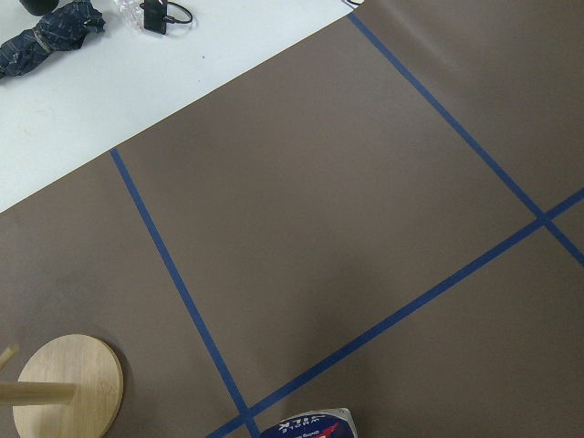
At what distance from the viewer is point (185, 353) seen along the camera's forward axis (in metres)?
0.489

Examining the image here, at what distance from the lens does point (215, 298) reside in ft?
1.666

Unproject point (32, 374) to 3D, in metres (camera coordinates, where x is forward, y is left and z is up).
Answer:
(0.491, 0.302, -0.178)

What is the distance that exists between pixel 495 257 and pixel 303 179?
246mm

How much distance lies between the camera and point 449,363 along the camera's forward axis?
0.450 meters

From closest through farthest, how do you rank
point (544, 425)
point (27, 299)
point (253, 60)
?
point (544, 425) → point (27, 299) → point (253, 60)

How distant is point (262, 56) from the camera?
75.8 cm

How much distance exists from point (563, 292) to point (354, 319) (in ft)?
0.748

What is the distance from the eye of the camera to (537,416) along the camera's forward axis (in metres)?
0.422

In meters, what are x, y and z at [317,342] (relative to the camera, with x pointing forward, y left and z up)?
(0.475, -0.027, -0.136)

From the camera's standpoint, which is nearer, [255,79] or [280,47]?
[255,79]

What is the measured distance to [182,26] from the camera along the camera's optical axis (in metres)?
0.815

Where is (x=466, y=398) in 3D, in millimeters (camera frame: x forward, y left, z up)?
(436, -179, -182)

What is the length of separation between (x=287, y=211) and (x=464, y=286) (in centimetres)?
22.5

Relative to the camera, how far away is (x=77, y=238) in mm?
561

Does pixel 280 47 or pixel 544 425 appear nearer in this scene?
pixel 544 425

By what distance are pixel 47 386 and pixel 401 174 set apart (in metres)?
0.464

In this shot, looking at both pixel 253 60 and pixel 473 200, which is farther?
pixel 253 60

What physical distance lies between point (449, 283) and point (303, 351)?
18.2 cm

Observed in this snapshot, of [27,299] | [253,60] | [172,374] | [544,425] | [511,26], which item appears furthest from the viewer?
[253,60]

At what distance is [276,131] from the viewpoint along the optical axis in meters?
0.582

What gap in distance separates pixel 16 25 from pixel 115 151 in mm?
483

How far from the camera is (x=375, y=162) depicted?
546 millimetres
